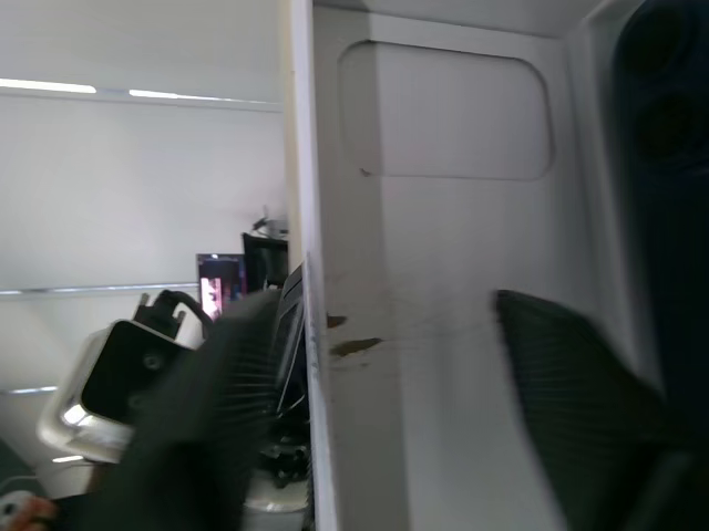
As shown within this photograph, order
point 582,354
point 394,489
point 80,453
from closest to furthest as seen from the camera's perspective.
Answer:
point 582,354
point 394,489
point 80,453

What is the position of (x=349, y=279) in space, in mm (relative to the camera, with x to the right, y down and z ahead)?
(0, 4, 112)

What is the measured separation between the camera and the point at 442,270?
0.12 m

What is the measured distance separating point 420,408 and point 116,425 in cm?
12.6

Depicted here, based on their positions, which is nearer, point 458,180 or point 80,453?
point 458,180

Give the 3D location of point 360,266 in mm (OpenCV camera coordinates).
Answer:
(3, 0, 114)

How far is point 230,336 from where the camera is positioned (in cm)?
8.1

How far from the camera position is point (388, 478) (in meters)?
0.11

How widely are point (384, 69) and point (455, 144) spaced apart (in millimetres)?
29

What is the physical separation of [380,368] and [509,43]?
107mm

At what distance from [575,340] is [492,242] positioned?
0.171 ft

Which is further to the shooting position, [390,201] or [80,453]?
[80,453]

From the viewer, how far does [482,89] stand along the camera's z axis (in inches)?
5.11

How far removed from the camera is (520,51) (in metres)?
0.14

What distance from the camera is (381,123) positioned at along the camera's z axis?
4.75 inches

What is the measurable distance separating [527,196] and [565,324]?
0.06m

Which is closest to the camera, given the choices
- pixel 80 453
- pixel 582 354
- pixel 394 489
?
pixel 582 354

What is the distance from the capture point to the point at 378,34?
4.93 inches

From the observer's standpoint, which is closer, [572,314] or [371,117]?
[572,314]

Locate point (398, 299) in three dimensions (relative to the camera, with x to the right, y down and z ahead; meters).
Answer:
(0.013, 0.009, 0.115)

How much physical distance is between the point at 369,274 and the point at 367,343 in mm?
18

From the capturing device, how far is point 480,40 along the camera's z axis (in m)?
0.13

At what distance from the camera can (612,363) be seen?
68 mm
